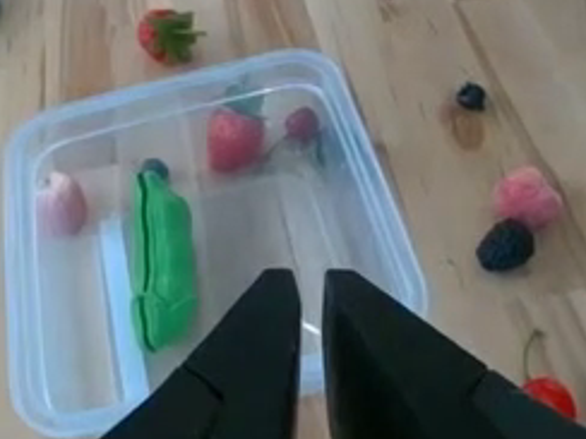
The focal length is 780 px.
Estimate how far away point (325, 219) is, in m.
0.421
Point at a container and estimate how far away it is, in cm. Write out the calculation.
Pixel: (301, 214)
Endpoints: (6, 288), (392, 199)
Apparent size = √((392 - 6)² + (288 - 199)²) = 396 px
Actual size ≈ 20.7 cm
Depth = focal length × actual size / apparent size = 780 × 20.7 / 396 = 40.8 cm
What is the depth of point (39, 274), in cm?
41.2
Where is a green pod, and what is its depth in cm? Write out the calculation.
Pixel: (162, 212)
Endpoints: (133, 261), (193, 261)
Apparent size = 193 - 133 = 60 px
Actual size ≈ 3.1 cm
Depth = focal length × actual size / apparent size = 780 × 3.1 / 60 = 40.3 cm
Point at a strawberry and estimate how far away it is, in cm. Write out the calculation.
Pixel: (166, 37)
Endpoints: (138, 37), (198, 37)
Apparent size = 198 - 138 = 60 px
Actual size ≈ 3.8 cm
Depth = focal length × actual size / apparent size = 780 × 3.8 / 60 = 49.4 cm
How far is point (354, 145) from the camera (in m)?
0.436
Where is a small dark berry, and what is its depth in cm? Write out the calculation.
Pixel: (503, 253)
Endpoints: (485, 268), (525, 227)
Apparent size = √((525 - 485)² + (268 - 227)²) = 57 px
Actual size ≈ 2.8 cm
Depth = focal length × actual size / apparent size = 780 × 2.8 / 57 = 38.3 cm
